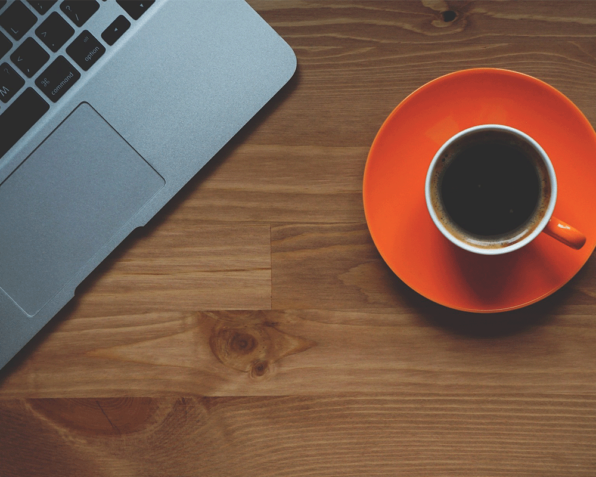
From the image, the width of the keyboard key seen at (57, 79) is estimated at 20 mm.
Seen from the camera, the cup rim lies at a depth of 331 mm.
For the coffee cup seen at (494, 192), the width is 68 mm.
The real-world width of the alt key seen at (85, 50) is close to 16 mm.
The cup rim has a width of 64 mm.
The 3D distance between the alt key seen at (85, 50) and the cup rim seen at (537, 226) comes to 243 mm.
